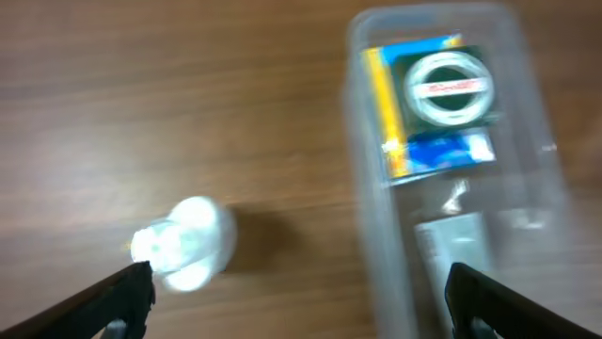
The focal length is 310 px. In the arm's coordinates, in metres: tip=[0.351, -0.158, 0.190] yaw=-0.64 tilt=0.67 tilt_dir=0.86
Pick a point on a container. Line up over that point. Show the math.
Container: at (370, 217)
Spot straight below the gripper: (288, 250)
Offset right in the image ~ 0.080 m
Offset up in the image ~ 0.032 m
Image right, in the arm's axes = (cos(yaw), sin(yaw)) = (cos(-0.64), sin(-0.64)) = (0.802, -0.597)
Image up, in the arm's axes = (-sin(yaw), cos(yaw)) = (0.597, 0.802)
Move = offset right * image right + offset up * image up = 0.080 * (0.802, -0.597) + 0.032 * (0.597, 0.802) = (0.083, -0.022) m
Goal = tip + move = (0.351, -0.158) + (0.083, -0.022) = (0.434, -0.180) m
Distance to move = sqrt(0.083**2 + (-0.022)**2) = 0.086 m
Lined up already (within 0.02 m)? 0.086 >= 0.02, so no
